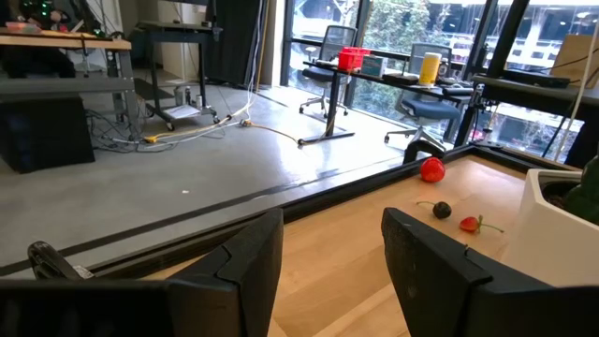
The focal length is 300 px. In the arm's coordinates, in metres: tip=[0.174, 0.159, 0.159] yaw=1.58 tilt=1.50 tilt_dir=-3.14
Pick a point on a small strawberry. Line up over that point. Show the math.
Small strawberry: pixel (470, 223)
Going straight down, the gripper lands: below the image
Gap right in the image ≈ 0.251 m
Gap up in the image ≈ 0.273 m
Image right, in the arm's axes = (cos(yaw), sin(yaw)) = (cos(1.58), sin(1.58)) = (-0.009, 1.000)
Image up, in the arm's axes = (-sin(yaw), cos(yaw)) = (-1.000, -0.009)
Move = gap right * image right + gap up * image up = 0.251 * (-0.009, 1.000) + 0.273 * (-1.000, -0.009) = (-0.275, 0.249) m
New position = tip + move = (0.174, 0.159) + (-0.275, 0.249) = (-0.101, 0.408) m
Length of the move = sqrt((-0.275)^2 + 0.249^2) = 0.371 m
Lined up already (within 0.02 m)? 0.371 >= 0.02, so no
